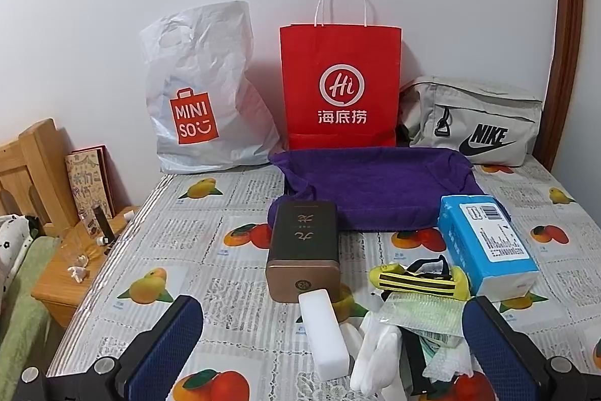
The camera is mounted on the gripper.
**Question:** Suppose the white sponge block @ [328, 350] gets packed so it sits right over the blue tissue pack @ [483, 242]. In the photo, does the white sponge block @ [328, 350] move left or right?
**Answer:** right

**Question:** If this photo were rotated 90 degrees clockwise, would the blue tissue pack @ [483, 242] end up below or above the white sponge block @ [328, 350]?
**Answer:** below

